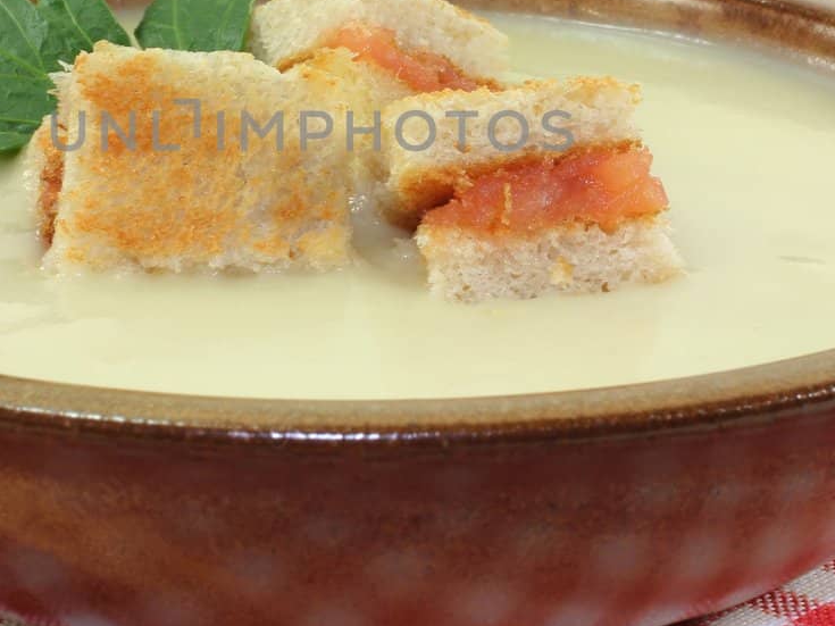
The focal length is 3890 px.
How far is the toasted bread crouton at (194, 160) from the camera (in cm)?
46.4
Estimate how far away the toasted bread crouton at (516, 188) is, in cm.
46.1
